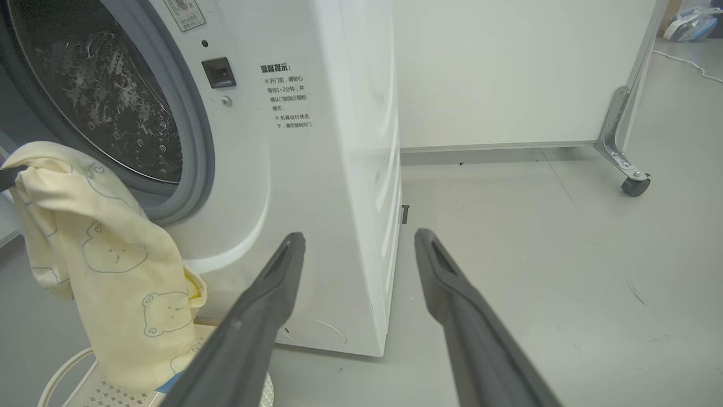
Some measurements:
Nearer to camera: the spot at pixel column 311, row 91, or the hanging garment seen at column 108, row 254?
spot at pixel column 311, row 91
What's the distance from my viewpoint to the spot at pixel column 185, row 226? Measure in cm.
36
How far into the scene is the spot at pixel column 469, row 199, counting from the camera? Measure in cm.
78
